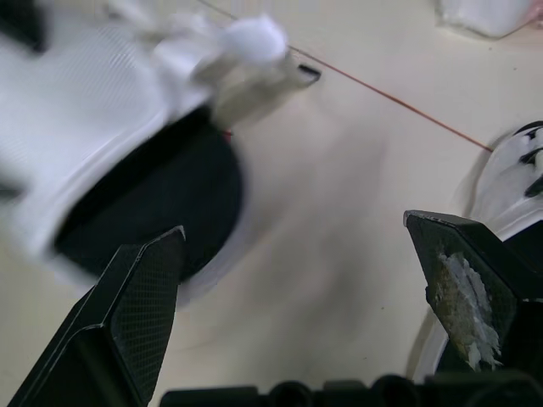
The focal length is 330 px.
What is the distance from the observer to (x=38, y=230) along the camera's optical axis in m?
0.10

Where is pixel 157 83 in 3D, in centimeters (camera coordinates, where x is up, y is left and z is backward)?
(4.7, 4.5, -12.6)

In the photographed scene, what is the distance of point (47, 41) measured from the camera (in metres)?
0.12

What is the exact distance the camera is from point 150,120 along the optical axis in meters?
0.12

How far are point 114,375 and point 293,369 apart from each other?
11.0 centimetres

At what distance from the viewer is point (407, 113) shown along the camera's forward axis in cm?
25.1

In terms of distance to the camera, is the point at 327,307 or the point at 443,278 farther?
the point at 327,307

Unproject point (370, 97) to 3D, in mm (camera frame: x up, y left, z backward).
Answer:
(85, -75, -258)

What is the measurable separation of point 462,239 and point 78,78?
0.436 feet

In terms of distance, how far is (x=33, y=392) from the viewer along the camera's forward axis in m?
0.05

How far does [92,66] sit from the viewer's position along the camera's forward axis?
0.12 metres

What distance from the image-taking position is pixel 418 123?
0.808ft

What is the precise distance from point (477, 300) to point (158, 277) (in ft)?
0.24

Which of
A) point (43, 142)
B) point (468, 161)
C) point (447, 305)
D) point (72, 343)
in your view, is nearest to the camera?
point (72, 343)

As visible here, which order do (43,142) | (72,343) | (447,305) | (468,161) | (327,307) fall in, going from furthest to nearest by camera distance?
(468,161), (327,307), (43,142), (447,305), (72,343)

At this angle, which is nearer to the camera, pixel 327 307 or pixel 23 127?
pixel 23 127

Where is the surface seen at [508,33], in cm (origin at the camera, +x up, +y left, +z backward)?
(15.6, -21.2, -29.6)

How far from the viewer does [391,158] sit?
0.741ft

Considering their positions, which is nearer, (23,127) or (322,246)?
(23,127)

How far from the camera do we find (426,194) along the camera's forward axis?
0.21m

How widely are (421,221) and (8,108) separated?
141mm

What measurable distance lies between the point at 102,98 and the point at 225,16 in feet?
0.73

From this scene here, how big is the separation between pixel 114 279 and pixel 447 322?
0.253 feet
